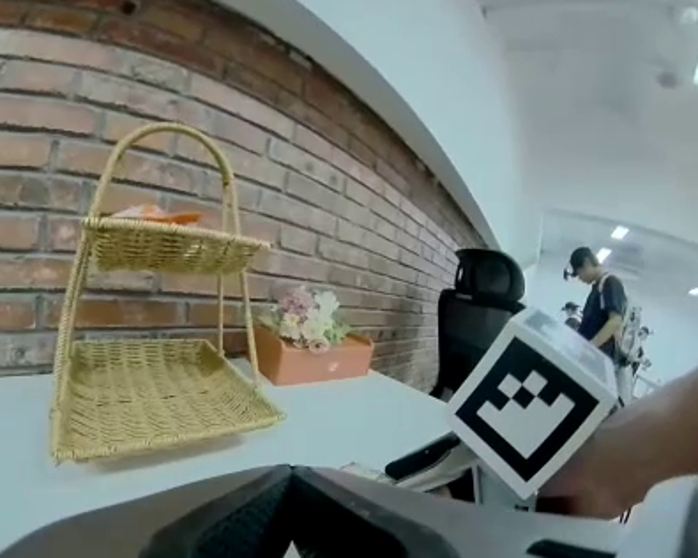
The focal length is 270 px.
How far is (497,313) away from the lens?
2.754ft

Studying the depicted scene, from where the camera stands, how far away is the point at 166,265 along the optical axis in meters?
0.195

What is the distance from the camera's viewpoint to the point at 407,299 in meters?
1.110

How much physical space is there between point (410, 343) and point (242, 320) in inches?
35.41

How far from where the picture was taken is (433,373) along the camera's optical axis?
1.627m

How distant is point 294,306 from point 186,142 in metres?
0.345

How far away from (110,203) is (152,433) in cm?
34.3

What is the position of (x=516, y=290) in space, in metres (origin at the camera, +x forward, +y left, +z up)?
(0.829, -0.536, -0.018)

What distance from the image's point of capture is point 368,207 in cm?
81.5

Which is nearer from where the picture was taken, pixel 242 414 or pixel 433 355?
pixel 242 414

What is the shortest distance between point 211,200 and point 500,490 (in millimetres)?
528

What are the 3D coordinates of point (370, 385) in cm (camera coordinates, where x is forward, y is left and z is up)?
(53.2, -5.0, -21.9)

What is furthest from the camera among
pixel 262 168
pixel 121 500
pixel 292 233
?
pixel 292 233

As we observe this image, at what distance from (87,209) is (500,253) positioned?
1044 millimetres

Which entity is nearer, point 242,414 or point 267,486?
point 267,486

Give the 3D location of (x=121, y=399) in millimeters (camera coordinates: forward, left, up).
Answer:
(217, 265, -134)

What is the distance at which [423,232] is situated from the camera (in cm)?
113.7

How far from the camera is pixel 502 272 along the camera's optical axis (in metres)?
0.871

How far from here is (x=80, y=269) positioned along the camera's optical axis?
0.160 m

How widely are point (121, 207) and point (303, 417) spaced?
1.398 feet

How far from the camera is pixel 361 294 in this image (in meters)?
0.844

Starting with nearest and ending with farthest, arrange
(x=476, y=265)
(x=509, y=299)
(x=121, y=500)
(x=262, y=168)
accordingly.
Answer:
(x=121, y=500) → (x=262, y=168) → (x=509, y=299) → (x=476, y=265)

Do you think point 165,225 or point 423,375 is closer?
point 165,225
